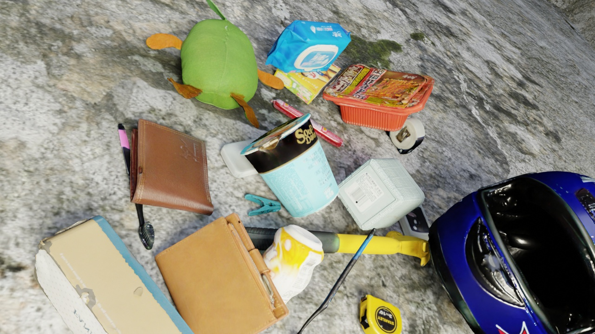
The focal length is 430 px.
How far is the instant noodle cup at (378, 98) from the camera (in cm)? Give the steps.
Endpoints: (324, 90), (424, 107)
Actual span ≈ 19.5 cm
Apparent span = sqrt((424 - 324)^2 + (107 - 90)^2) = 101 px
Distance = focal length * actual span / apparent span = 430 * 19.5 / 101 = 83.0 cm
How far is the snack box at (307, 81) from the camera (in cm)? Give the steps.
Endpoints: (274, 71), (339, 71)
Actual span ≈ 12.7 cm
Apparent span = 339 - 274 = 65 px
Distance = focal length * actual span / apparent span = 430 * 12.7 / 65 = 84.0 cm
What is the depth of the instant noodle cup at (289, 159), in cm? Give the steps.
Endpoints: (272, 129), (317, 210)
Actual span ≈ 13.1 cm
Apparent span = sqrt((317 - 272)^2 + (210 - 129)^2) = 93 px
Distance = focal length * actual span / apparent span = 430 * 13.1 / 93 = 60.6 cm
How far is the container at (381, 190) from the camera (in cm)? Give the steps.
Endpoints: (349, 213), (407, 171)
Actual span ≈ 10.9 cm
Apparent span = sqrt((407 - 349)^2 + (213 - 171)^2) = 72 px
Distance = focal length * actual span / apparent span = 430 * 10.9 / 72 = 65.1 cm
